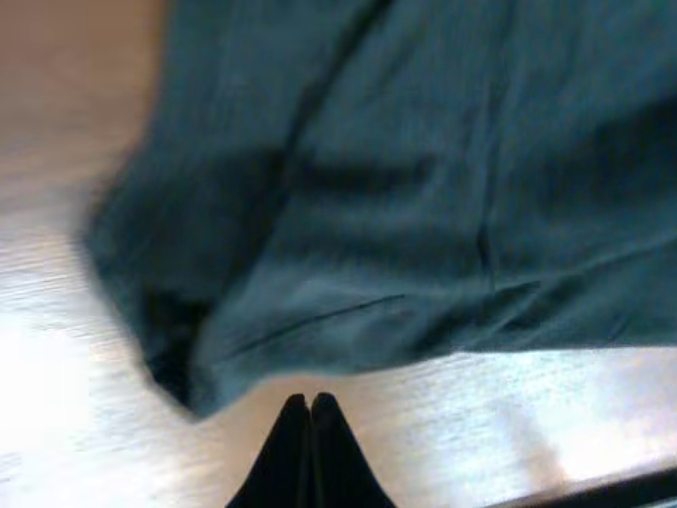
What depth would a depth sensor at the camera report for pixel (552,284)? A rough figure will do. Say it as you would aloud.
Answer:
Twenty-four centimetres.
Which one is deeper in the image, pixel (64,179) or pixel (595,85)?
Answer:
Pixel (595,85).
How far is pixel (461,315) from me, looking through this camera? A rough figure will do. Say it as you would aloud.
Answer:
Twenty-three centimetres.
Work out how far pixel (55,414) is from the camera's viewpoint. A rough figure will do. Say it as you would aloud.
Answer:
Twenty-one centimetres.
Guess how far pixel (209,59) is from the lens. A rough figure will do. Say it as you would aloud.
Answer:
Fifteen centimetres.
